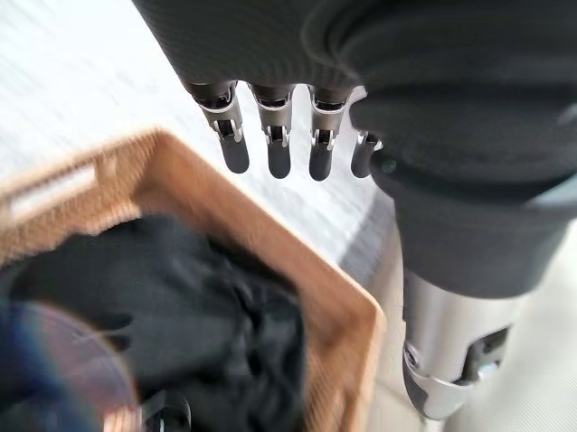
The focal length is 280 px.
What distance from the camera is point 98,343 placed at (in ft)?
0.660

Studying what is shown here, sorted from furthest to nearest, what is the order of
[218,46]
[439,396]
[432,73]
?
[439,396] > [218,46] > [432,73]

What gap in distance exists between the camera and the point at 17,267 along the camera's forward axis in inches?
10.09

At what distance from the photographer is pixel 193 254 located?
300 mm

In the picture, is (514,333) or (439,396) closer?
(439,396)

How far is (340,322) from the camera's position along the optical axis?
37.9cm

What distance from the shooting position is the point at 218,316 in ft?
0.912

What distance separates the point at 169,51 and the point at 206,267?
0.243 metres

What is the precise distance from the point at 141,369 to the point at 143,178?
249 millimetres

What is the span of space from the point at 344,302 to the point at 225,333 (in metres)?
0.164

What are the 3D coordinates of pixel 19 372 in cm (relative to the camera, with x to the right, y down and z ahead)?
(-16.7, 9.8, 17.2)

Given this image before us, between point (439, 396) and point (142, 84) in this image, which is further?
point (142, 84)

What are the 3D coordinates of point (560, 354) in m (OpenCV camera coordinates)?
(0.289, 0.148, 0.284)

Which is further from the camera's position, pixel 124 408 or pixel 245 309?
pixel 245 309

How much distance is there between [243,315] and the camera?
32.0 centimetres

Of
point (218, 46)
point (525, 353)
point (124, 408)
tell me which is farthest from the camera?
point (525, 353)

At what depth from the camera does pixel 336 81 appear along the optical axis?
0.266ft

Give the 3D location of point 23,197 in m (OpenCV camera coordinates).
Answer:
(-0.245, -0.017, 0.267)

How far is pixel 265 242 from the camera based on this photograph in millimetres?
383

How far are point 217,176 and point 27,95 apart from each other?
20.62 inches

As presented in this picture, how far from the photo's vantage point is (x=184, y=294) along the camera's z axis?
0.860 feet

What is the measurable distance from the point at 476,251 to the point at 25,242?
1.256 feet

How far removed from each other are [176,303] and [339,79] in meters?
0.240
